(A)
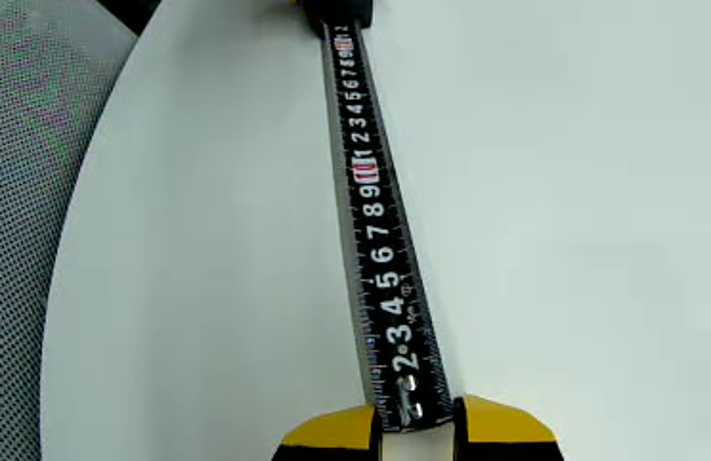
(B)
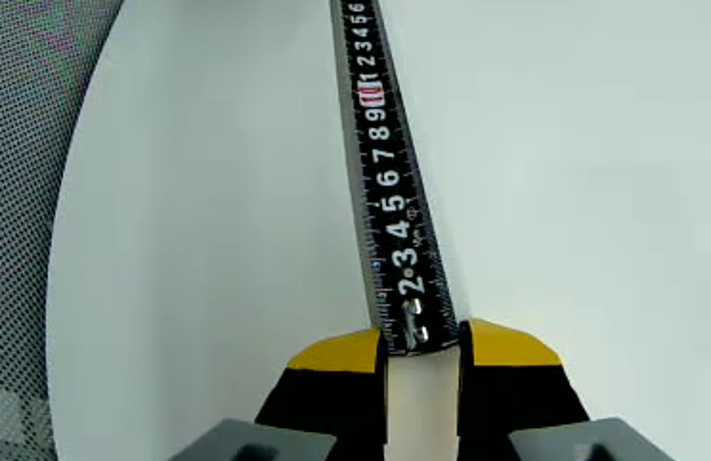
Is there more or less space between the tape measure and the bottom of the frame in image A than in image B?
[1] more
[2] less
2
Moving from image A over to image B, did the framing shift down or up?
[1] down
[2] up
1
